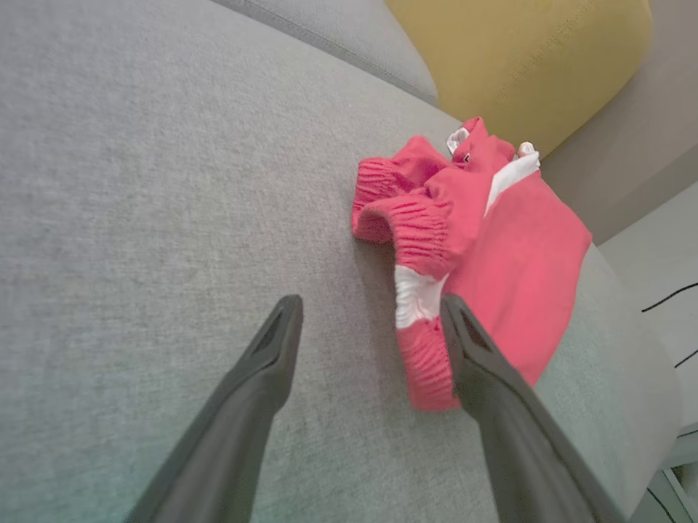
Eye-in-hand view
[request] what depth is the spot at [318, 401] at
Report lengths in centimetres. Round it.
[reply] 14 centimetres
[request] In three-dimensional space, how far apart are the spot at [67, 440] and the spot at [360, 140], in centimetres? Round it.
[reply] 25 centimetres
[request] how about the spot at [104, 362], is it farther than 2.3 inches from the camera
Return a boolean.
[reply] true
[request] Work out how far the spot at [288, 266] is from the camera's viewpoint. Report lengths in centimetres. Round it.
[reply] 17 centimetres
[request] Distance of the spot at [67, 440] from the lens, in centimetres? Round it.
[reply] 9 centimetres
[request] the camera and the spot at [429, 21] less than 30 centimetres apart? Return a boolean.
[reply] false
